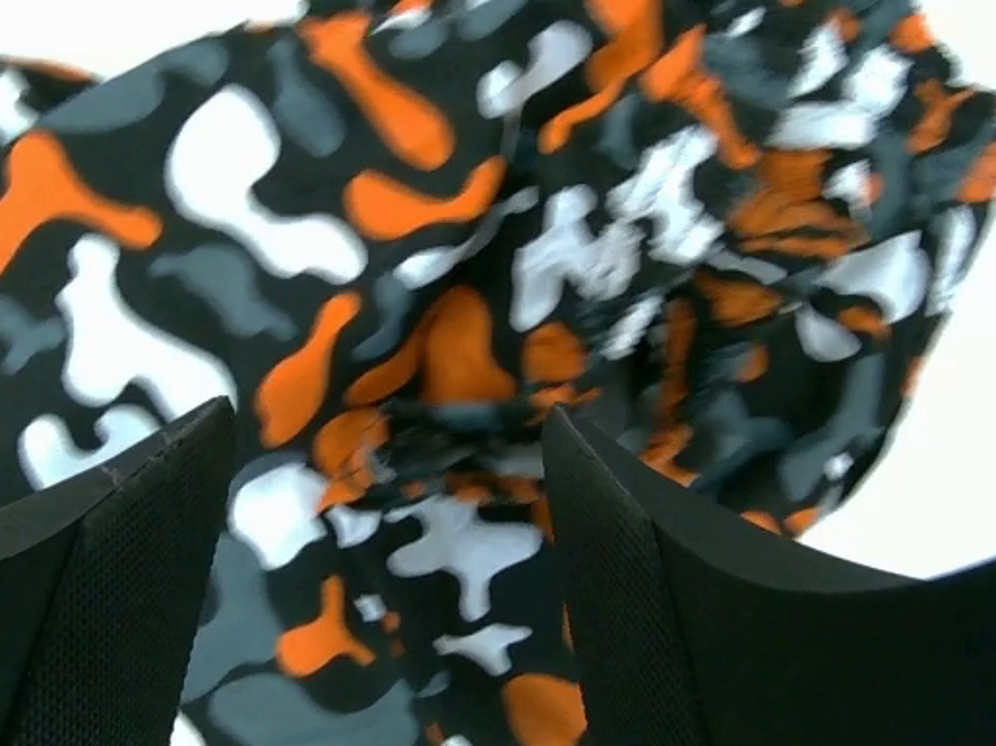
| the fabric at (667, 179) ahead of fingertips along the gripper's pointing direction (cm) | 7 |
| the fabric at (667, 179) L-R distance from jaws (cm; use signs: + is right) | +7 |
